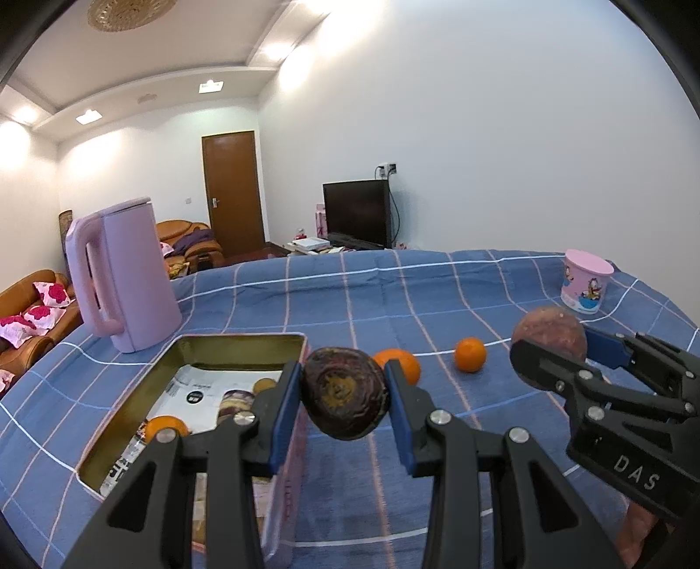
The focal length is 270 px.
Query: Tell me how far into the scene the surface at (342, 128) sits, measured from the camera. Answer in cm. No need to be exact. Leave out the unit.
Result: 188
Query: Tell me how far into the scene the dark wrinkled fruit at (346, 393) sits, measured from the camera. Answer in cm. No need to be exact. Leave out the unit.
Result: 10
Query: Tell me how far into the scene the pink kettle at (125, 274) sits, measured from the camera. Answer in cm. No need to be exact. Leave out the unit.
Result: 27
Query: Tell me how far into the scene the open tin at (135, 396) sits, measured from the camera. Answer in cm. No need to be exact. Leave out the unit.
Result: 17
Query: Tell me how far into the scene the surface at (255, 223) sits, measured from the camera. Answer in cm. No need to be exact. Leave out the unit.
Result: 414
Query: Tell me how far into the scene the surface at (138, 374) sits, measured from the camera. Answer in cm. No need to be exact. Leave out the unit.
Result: 25
